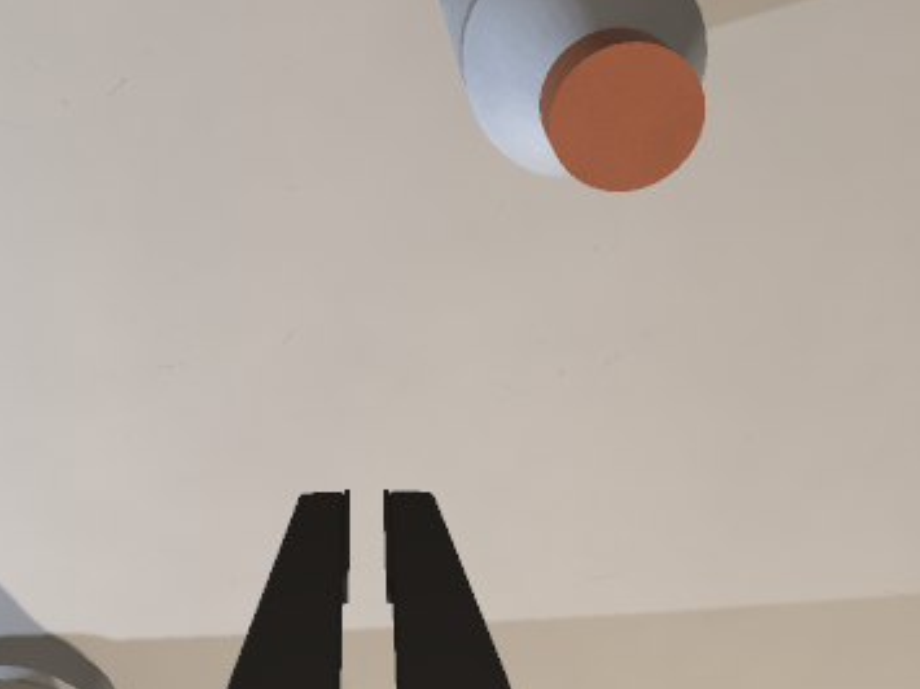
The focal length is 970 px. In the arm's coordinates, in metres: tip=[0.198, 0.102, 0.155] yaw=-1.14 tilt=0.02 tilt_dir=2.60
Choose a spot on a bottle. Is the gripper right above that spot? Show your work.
Bottle: pixel (576, 47)
Spot straight below the gripper: (372, 104)
Offset right in the picture: about 0.041 m
Offset up in the picture: about 0.047 m
Picture right, in the arm's axes = (cos(yaw), sin(yaw)) = (cos(-1.14), sin(-1.14)) = (0.418, -0.909)
Picture up, in the arm's axes = (-sin(yaw), cos(yaw)) = (0.909, 0.418)
Move = offset right * picture right + offset up * picture up = 0.041 * (0.418, -0.909) + 0.047 * (0.909, 0.418) = (0.060, -0.018) m
Goal = tip + move = (0.198, 0.102) + (0.060, -0.018) = (0.258, 0.084) m
Distance to move = sqrt(0.060^2 + (-0.018)^2) = 0.063 m
Lined up (within 0.02 m)? 0.063 >= 0.02, so no
